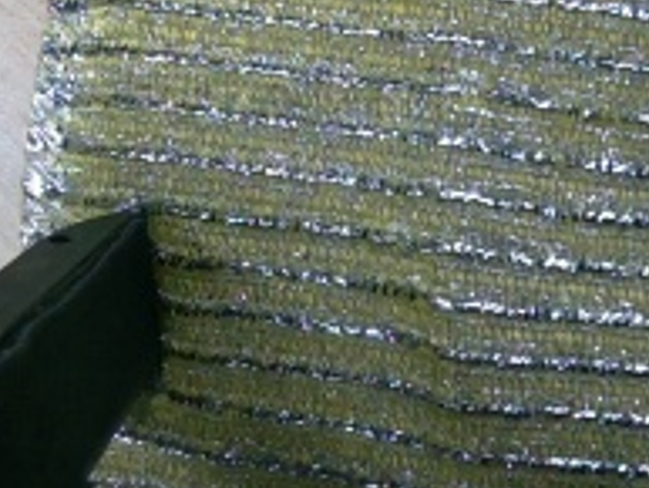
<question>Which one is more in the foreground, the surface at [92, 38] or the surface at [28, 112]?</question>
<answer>The surface at [92, 38]</answer>
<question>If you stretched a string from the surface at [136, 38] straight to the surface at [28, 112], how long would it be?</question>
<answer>3.0 centimeters</answer>
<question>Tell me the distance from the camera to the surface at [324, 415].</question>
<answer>9.0 centimeters</answer>
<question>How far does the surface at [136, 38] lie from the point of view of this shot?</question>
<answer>9.2 centimeters</answer>
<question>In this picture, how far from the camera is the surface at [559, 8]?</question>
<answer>8.5 centimeters</answer>
